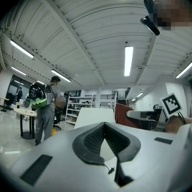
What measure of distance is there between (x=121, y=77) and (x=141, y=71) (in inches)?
43.08

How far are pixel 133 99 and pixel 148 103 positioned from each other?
4.714ft

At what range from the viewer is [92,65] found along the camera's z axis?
198.1 cm

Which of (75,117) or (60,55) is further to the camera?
(75,117)

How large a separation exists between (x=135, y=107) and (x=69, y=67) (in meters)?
6.397

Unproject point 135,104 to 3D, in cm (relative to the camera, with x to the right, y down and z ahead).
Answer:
(386.2, 86.3, 479.6)

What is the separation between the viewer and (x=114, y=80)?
3142 millimetres

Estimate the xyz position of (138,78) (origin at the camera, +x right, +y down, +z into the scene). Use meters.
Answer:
(2.078, -0.865, 2.233)

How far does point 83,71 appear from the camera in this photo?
265.8cm

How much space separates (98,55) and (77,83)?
2.685 m

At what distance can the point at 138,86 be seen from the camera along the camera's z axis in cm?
275.9

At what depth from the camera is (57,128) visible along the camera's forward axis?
225.7 centimetres

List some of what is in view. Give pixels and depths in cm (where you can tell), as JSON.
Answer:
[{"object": "shade", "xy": [93, 116]}, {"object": "cloth", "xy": [122, 114], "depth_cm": 20.4}]

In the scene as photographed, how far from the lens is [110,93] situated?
20.231 feet

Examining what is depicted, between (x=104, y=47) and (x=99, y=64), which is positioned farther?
(x=99, y=64)

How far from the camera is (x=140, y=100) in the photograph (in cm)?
422.1

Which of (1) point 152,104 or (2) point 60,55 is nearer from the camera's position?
(2) point 60,55

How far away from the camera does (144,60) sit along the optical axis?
140.0 centimetres
